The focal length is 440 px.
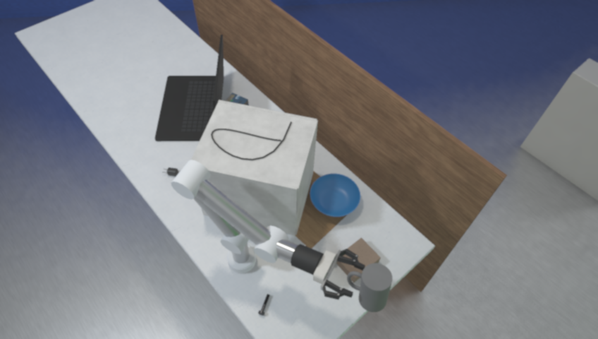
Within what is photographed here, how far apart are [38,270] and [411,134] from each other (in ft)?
6.540

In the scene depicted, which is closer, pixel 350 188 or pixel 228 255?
pixel 228 255

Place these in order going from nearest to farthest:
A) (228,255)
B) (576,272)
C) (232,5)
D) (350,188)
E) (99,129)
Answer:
1. (228,255)
2. (350,188)
3. (99,129)
4. (232,5)
5. (576,272)

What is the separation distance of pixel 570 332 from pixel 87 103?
2.443m

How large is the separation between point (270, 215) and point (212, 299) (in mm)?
1080

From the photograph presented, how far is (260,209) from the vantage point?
1.313m

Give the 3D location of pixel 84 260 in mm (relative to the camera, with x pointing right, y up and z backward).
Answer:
(-1132, -478, -2318)

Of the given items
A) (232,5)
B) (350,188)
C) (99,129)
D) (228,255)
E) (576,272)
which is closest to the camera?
(228,255)

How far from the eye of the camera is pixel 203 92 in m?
1.735

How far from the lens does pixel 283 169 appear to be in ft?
3.972

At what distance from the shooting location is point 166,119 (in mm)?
1653

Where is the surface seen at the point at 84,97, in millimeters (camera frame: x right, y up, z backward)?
(-841, 283, -1723)

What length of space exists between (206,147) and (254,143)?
0.136 meters

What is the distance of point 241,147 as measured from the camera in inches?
49.23

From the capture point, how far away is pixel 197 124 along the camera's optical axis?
1.640 metres

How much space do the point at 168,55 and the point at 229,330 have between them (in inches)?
51.44

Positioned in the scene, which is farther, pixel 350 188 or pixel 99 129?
pixel 99 129

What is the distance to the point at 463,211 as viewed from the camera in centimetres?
164.2

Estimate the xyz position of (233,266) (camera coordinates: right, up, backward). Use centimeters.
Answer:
(-19.5, -28.7, -130.3)

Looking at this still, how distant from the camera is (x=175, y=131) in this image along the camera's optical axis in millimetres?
1618

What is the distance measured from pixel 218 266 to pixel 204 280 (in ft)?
3.296

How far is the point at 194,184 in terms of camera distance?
1.041 m
